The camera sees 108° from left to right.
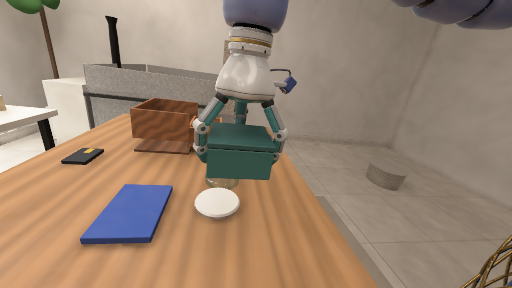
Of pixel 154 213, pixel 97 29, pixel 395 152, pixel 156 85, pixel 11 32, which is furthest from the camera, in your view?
pixel 395 152

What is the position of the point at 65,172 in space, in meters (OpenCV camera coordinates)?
(-0.496, 0.074, 0.493)

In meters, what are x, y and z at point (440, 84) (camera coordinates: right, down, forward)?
(2.940, -0.948, 3.018)

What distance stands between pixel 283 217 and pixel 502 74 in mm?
3700

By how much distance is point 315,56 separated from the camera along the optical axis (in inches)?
117.43

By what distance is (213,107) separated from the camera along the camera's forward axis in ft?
0.842

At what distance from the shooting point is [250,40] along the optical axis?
0.769 ft

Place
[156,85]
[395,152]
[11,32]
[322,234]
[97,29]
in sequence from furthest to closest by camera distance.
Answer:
[395,152]
[97,29]
[11,32]
[156,85]
[322,234]

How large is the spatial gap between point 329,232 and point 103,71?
1.845 metres

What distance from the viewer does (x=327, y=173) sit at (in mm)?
2435

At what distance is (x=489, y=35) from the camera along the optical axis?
8.195 ft

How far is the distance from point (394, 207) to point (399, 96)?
2.480 m

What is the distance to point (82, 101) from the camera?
79.79 inches

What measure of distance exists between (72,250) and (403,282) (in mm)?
1656

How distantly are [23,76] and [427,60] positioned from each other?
5.704m

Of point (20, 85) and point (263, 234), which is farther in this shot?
point (20, 85)

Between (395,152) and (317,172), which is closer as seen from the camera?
(317,172)

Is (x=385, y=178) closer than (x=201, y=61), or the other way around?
(x=385, y=178)

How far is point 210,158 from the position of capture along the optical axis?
0.249 meters

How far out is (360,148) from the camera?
11.836 feet

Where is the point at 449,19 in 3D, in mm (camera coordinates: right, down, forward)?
(306, -197, 300)

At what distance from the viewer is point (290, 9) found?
2688 mm

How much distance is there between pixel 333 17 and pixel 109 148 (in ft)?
10.878
